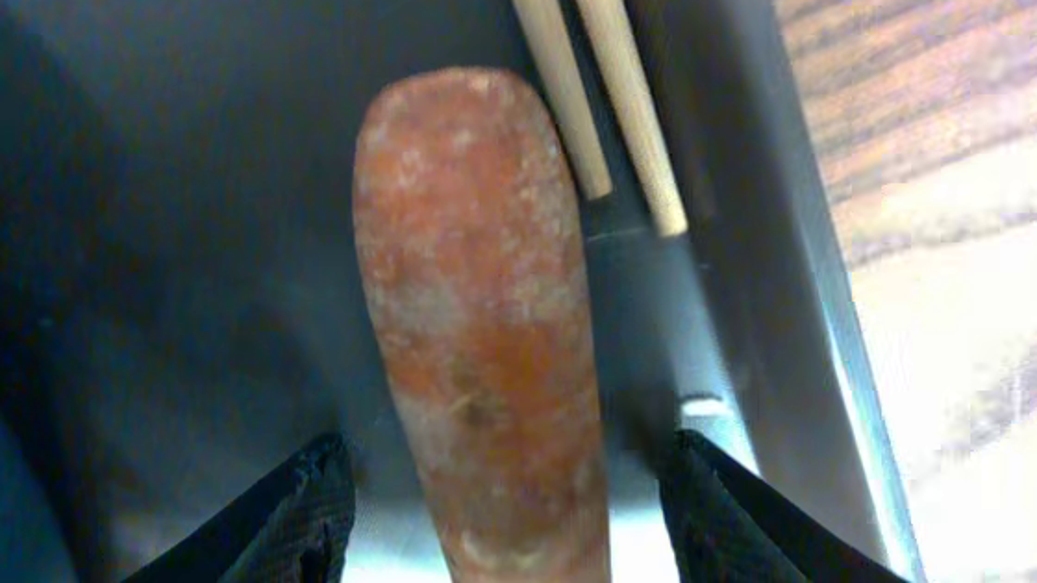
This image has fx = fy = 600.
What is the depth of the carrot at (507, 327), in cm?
7.0
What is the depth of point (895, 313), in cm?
9.6
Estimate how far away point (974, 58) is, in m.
0.09
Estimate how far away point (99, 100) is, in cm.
8.5
